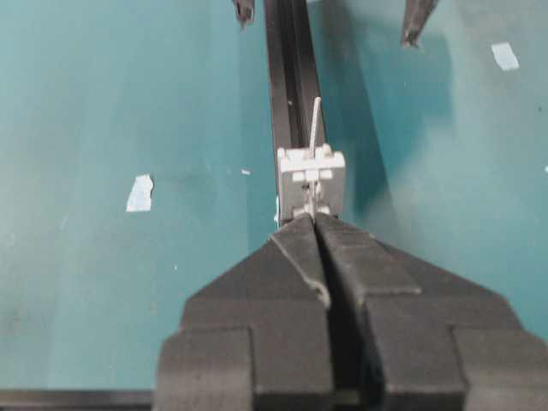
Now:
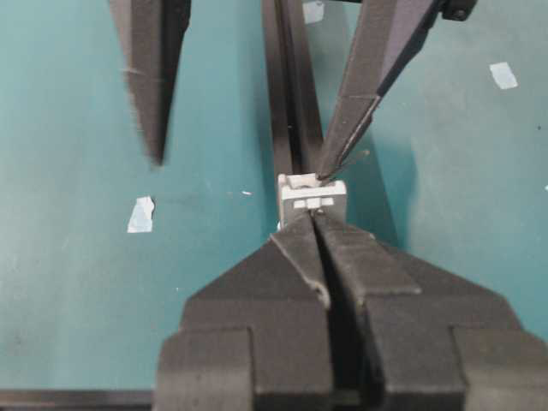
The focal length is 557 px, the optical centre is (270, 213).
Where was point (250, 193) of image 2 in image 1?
[249, 173]
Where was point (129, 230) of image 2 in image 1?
[128, 209]
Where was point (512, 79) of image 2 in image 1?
[513, 60]
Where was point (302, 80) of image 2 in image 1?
[302, 59]
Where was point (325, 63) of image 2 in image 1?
[325, 42]
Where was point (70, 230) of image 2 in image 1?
[69, 209]
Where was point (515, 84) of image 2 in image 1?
[516, 65]
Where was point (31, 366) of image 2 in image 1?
[31, 343]
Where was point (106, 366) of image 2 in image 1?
[106, 343]
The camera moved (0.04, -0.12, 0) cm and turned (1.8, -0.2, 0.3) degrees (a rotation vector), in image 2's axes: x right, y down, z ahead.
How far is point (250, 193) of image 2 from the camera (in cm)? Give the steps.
Same point in image 1: (249, 173)
Lens distortion: small
Without the rotation = (249, 173) rotated by (-1.8, 0.2, -0.3) degrees = (251, 191)
Shift in y = 191 - 193 = -2 px, too small to triangulate
Estimated depth ≈ 24.6 cm
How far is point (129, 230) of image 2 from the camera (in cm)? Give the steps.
Same point in image 1: (128, 209)
Lens distortion: small
Without the rotation = (128, 209) rotated by (-1.8, 0.2, -0.3) degrees = (130, 227)
Shift in y = 227 - 230 = -3 px, too small to triangulate
Estimated depth ≈ 23.9 cm
